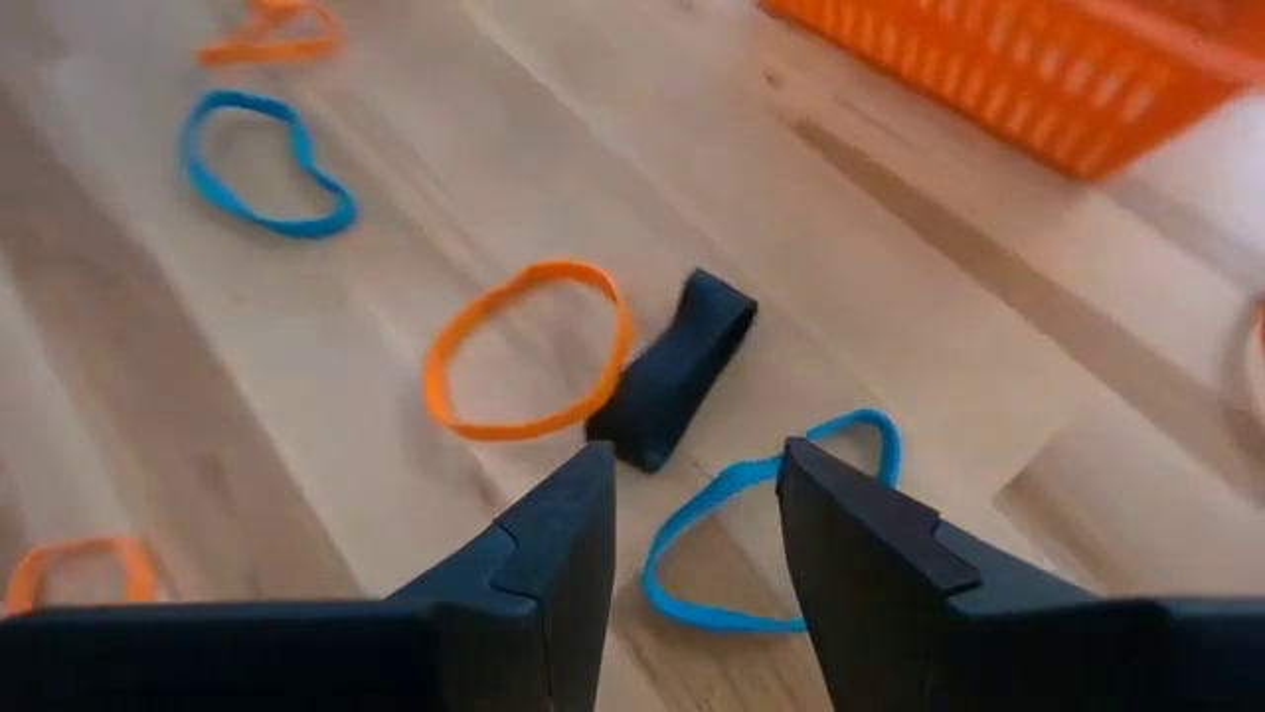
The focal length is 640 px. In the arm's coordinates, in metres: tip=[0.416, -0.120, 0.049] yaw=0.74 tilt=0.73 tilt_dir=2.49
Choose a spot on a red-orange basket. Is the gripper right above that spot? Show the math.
Red-orange basket: at (1048, 70)
Spot straight below the gripper: (722, 508)
Gap right in the image ≈ 0.079 m
Gap up in the image ≈ 0.090 m
Image right, in the arm's axes = (cos(yaw), sin(yaw)) = (cos(0.74), sin(0.74)) = (0.738, 0.674)
Image up, in the arm's axes = (-sin(yaw), cos(yaw)) = (-0.674, 0.738)
Move = gap right × image right + gap up × image up = 0.079 × (0.738, 0.674) + 0.090 × (-0.674, 0.738) = (-0.002, 0.120) m
Target = tip + move = (0.416, -0.120) + (-0.002, 0.120) = (0.414, 0.000) m
Distance to move = √((-0.002)² + 0.120²) = 0.120 m
Lined up (within 0.02 m)? 0.120 ≥ 0.02, so no
